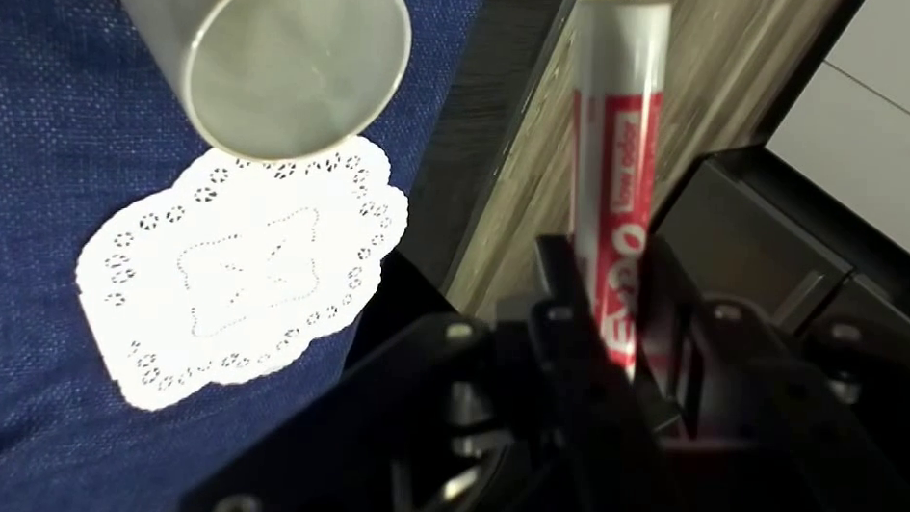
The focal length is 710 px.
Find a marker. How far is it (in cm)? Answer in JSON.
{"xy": [619, 135], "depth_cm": 14.5}
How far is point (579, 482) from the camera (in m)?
0.079
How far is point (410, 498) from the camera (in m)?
0.111
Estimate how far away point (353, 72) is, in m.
0.296
